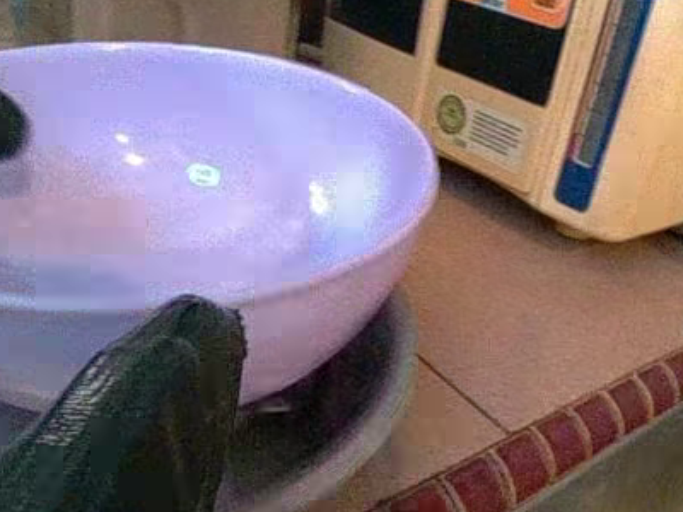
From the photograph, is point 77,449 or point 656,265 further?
point 656,265

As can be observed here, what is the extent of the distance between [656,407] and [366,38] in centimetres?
24.0

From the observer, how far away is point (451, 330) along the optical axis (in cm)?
24.0

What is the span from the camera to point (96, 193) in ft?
0.718

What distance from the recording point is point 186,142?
23.2 centimetres

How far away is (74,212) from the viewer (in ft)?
0.699

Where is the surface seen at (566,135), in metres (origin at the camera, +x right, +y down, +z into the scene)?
(0.094, -0.051, 0.279)

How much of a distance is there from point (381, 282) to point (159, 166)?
0.106 metres

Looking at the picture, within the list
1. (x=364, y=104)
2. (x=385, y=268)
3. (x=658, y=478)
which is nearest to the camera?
(x=385, y=268)

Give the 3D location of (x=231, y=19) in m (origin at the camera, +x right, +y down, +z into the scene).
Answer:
(-0.050, -0.109, 0.325)

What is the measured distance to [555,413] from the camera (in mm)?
208

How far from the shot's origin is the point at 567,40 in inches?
10.65

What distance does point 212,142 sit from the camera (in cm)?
23.3

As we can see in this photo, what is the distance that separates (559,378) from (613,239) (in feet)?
0.279

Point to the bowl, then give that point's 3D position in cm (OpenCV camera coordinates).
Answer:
[128, 197], at (-6.6, -1.8, 22.3)

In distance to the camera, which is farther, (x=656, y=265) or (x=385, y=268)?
(x=656, y=265)

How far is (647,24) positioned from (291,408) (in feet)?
0.624

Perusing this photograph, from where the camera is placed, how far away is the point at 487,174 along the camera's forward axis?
315 mm
